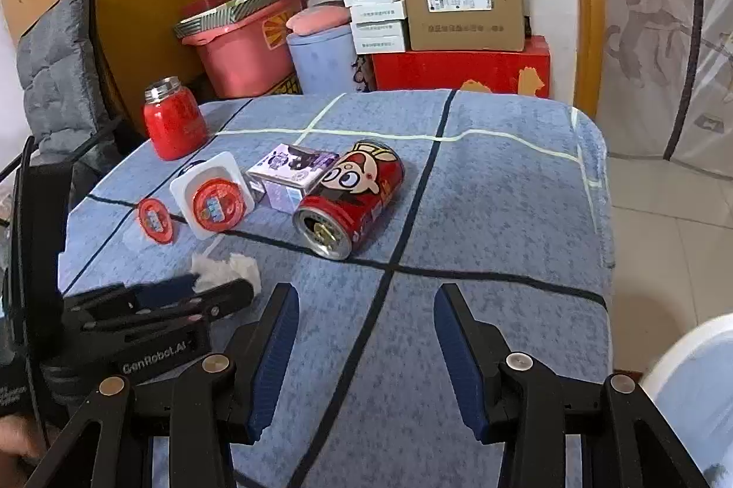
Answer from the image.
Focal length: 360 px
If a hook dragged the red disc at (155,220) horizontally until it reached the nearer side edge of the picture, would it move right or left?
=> Left.
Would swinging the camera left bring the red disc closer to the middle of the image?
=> Yes.
